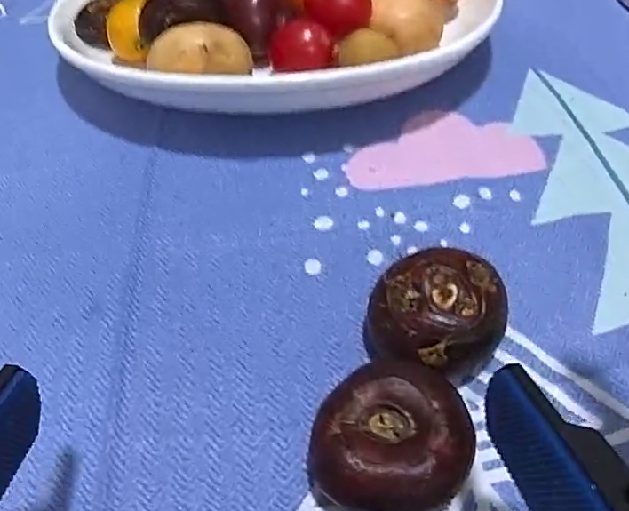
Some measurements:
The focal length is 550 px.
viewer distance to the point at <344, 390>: 13.5 centimetres
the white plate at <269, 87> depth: 19.4 centimetres
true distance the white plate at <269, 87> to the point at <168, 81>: 4.0 centimetres
